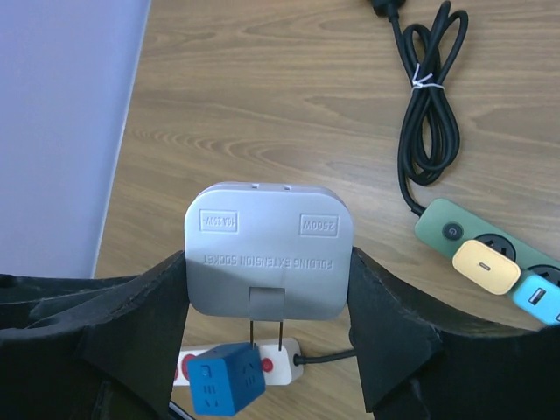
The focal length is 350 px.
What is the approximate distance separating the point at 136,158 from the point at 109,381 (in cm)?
57.1

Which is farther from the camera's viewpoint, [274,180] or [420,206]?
[274,180]

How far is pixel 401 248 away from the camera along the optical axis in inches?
14.14

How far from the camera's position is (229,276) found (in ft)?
0.435

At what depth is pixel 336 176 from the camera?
0.401 meters

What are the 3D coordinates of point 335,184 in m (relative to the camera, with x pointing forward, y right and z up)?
(0.401, 0.062, 0.033)

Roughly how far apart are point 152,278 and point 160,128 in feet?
1.661

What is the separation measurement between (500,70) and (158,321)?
1.203ft

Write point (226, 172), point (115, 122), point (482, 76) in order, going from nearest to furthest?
point (482, 76)
point (226, 172)
point (115, 122)

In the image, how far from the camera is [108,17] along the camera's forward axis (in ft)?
1.959

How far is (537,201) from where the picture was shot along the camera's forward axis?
301 mm

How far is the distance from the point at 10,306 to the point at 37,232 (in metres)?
0.539

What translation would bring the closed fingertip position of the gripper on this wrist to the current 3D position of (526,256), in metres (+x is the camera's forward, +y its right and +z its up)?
(0.131, 0.206, -0.017)

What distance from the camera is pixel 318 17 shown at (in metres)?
0.424

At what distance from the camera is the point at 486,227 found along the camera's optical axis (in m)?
0.296

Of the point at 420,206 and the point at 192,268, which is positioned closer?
the point at 192,268

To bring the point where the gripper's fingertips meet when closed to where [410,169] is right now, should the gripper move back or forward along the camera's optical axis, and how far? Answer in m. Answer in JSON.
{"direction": "forward", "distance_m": 0.196}

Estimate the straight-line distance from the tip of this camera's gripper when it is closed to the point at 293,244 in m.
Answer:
0.023

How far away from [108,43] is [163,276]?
65.3 cm

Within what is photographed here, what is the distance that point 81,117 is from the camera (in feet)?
1.985

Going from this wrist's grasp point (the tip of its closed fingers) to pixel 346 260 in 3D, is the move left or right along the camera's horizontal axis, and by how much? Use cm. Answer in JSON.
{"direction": "right", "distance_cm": 3.0}

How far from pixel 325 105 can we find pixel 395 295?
354 mm

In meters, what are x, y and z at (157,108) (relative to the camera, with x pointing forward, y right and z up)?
(0.568, -0.204, 0.173)

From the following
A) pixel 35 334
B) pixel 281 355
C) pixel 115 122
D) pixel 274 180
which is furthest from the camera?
pixel 115 122

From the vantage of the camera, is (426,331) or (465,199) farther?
(465,199)

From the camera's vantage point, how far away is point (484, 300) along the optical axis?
1.043 ft

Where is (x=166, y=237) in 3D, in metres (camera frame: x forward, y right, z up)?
(0.540, -0.180, -0.039)
